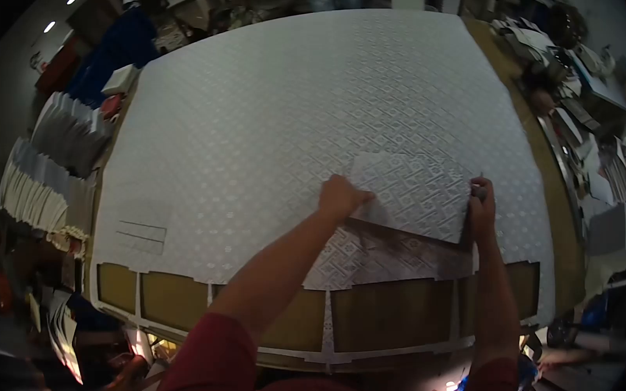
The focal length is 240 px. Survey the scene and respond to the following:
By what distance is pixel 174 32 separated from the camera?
2989 mm

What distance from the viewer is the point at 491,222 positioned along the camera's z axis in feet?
1.22

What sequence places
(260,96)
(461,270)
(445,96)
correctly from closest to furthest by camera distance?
(461,270)
(445,96)
(260,96)

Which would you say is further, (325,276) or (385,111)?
(385,111)

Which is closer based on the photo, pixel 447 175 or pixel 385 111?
pixel 447 175

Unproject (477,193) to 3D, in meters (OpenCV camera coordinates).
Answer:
(0.342, 0.000, 0.413)

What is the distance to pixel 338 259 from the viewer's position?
48.6 centimetres

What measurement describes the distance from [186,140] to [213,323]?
62.1 cm

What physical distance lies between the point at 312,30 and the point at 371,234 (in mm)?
720

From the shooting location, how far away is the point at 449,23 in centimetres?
67.7

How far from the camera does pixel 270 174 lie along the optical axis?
1.888 feet

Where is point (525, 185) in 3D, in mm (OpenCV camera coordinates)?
(558, -17, 443)

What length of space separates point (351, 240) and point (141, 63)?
9.649 feet

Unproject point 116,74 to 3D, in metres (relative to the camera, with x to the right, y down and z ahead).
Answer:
(-1.087, -0.656, 0.855)

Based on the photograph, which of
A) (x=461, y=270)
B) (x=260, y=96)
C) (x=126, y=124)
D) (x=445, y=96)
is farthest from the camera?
(x=126, y=124)

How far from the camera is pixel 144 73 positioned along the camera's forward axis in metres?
0.86

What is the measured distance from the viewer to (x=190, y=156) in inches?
25.28

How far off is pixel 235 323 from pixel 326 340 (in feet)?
0.94

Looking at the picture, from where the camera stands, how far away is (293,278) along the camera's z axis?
0.32 meters

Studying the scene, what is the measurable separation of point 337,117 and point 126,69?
120.1 cm

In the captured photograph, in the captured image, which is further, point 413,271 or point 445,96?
point 445,96

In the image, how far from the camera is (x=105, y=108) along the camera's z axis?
833mm

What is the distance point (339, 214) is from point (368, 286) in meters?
0.18
